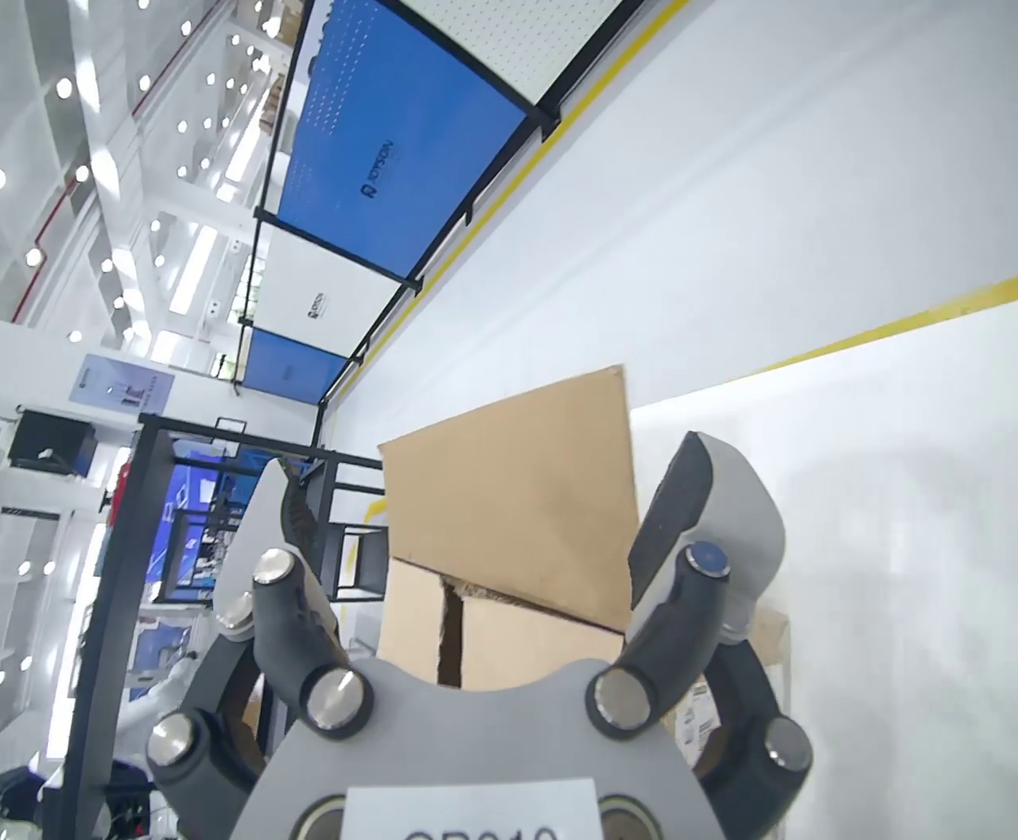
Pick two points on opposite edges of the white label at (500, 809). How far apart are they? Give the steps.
Actual size ≈ 3.1 cm
Edge pixels: (345, 809), (598, 809)
Size in pixels = 598 - 345 = 253 px
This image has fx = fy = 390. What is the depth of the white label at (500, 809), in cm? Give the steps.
Distance = focal length · actual size / size in pixels = 390 · 3.1 / 253 = 4.8 cm
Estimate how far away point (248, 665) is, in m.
0.075
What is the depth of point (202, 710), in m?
0.065
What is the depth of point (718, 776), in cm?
6.0
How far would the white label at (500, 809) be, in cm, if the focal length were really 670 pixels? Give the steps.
Distance = focal length · actual size / size in pixels = 670 · 3.1 / 253 = 8.2 cm
